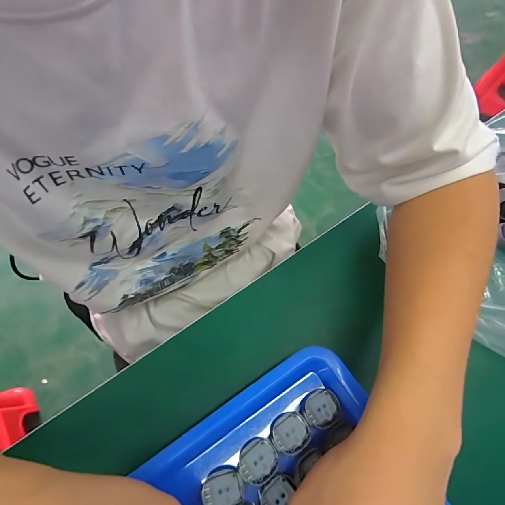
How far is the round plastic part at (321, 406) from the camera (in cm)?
24.3
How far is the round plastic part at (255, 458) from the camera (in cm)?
22.7
